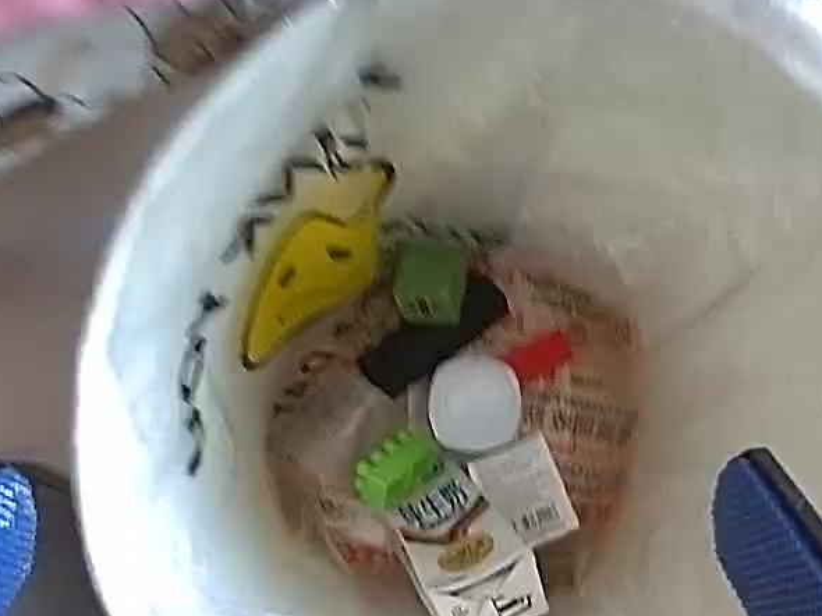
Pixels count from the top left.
### Any white cap in view?
Yes.

